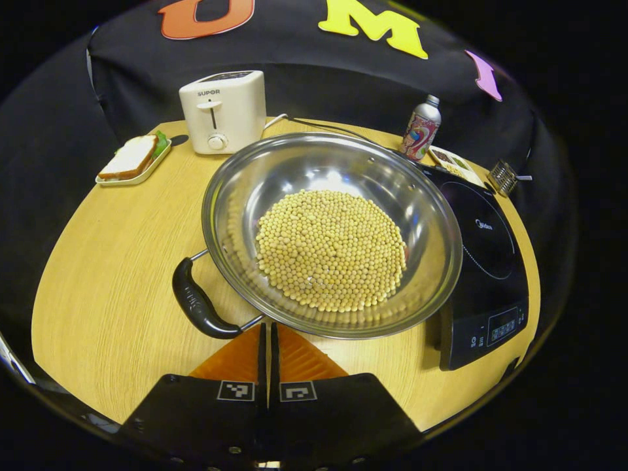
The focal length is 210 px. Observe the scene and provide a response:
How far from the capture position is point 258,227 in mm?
219

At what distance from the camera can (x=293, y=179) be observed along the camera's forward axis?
0.838 ft

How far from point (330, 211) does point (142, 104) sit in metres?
0.678

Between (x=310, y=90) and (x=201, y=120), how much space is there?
15.03 inches

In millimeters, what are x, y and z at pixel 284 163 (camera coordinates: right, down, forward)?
(-33, -102, 244)

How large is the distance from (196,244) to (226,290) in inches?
2.89

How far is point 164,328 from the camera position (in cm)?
14.5

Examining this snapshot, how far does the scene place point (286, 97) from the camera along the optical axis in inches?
18.56

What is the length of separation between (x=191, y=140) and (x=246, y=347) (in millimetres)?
358

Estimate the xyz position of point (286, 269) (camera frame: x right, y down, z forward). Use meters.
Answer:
(-0.026, 0.038, 0.197)

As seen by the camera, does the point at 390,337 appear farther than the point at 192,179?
No

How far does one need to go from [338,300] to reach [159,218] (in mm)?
248

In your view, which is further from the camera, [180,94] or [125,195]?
[125,195]

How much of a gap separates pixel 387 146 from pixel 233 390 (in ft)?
1.707

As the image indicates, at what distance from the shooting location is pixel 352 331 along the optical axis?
4.75 inches

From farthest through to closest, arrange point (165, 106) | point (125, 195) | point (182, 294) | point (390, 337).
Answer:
point (165, 106) → point (125, 195) → point (390, 337) → point (182, 294)

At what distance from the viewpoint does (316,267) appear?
0.672 ft

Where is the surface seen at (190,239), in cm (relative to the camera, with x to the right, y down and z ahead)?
(-14.3, 0.5, 21.2)

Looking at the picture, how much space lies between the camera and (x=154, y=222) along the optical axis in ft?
0.708

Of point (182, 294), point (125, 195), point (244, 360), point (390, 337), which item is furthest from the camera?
point (125, 195)

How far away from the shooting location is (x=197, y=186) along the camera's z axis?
0.874 feet

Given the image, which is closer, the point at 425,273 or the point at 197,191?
the point at 425,273

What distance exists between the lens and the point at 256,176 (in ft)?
0.738
